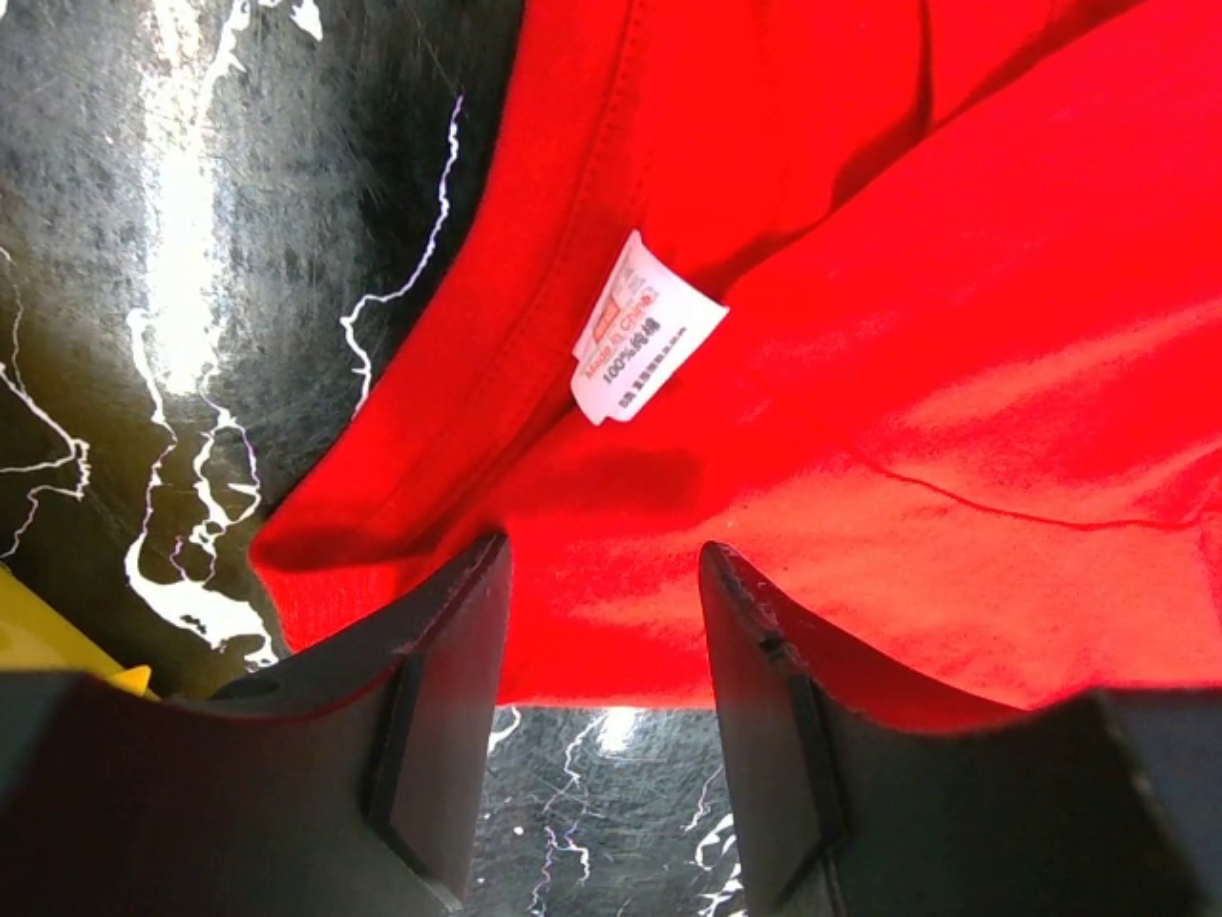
Give me the depth of the red t-shirt. Answer in cm. Roughly is fine. Write numbers in words.

Thirteen centimetres

how wide the small white neck label is? Answer in cm. Roughly is fine. Write numbers in words.

Two centimetres

